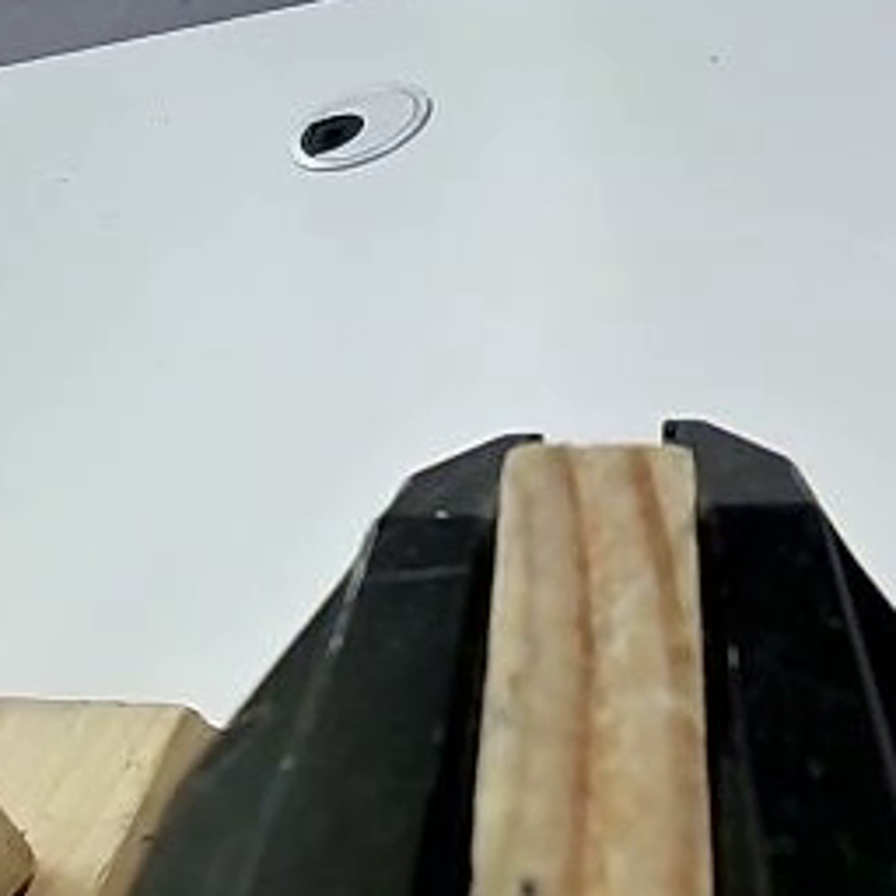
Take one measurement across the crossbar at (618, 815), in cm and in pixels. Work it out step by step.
Real size ≈ 1.3 cm
Opposite edges: (474, 815), (708, 815)
Apparent size = 708 - 474 = 234 px
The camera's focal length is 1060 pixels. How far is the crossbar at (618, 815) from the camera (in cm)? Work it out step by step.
Distance = focal length × real size / apparent size = 1060 × 1.3 / 234 = 5.9 cm
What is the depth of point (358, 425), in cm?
27.6
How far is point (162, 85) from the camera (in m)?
0.436
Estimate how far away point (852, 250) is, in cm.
27.2
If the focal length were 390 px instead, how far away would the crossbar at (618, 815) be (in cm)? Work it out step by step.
Distance = focal length × real size / apparent size = 390 × 1.3 / 234 = 2.2 cm
